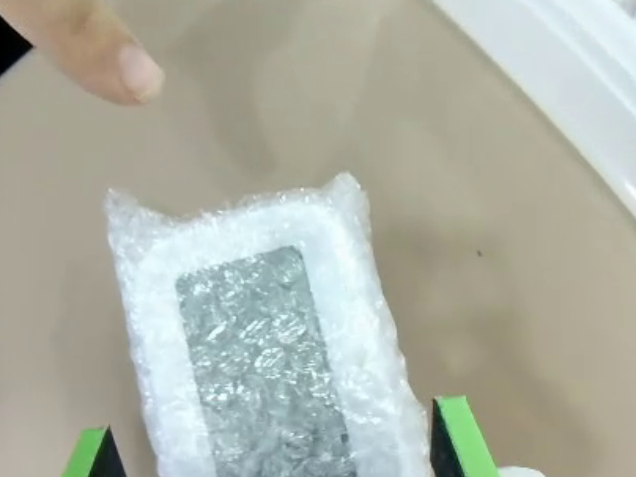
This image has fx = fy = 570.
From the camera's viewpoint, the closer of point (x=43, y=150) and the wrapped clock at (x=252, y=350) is the wrapped clock at (x=252, y=350).
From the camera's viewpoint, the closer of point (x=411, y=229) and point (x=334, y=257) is point (x=334, y=257).
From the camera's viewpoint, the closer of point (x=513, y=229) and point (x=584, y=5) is point (x=584, y=5).
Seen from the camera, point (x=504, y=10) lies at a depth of 195mm.
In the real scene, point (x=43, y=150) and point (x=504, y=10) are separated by 211mm, point to point.
